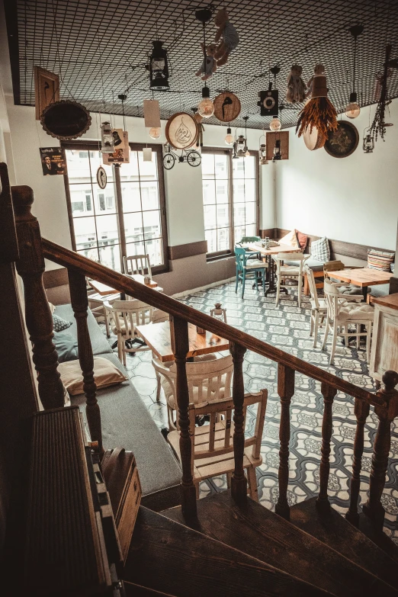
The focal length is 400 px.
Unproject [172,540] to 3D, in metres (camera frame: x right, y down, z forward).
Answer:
(-0.07, 0.68, 1.13)

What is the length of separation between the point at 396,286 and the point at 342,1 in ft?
9.33

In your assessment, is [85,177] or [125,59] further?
[85,177]

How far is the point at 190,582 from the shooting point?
1.00m

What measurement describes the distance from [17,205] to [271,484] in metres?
2.75

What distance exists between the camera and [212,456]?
2.37 meters

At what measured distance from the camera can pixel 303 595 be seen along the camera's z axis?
1.11m

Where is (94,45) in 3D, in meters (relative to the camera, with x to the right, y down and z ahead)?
(-0.95, -2.30, 3.62)

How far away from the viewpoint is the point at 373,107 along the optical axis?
23.0 feet

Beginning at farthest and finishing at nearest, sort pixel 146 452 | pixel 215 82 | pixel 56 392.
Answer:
pixel 215 82 → pixel 146 452 → pixel 56 392

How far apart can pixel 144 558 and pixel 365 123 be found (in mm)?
7887

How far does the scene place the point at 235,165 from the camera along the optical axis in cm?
897

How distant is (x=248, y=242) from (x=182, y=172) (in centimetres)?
206

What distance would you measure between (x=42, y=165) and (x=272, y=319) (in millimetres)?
4203

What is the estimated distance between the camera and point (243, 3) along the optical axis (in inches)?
118

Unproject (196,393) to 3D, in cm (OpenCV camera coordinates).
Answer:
(-2, 76, 316)

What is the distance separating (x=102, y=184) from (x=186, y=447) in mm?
5588

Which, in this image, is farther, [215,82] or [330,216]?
[330,216]

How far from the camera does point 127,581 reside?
912 millimetres

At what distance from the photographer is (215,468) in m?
2.41

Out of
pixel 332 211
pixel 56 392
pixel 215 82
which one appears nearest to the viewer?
pixel 56 392

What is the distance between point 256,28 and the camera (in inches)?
137
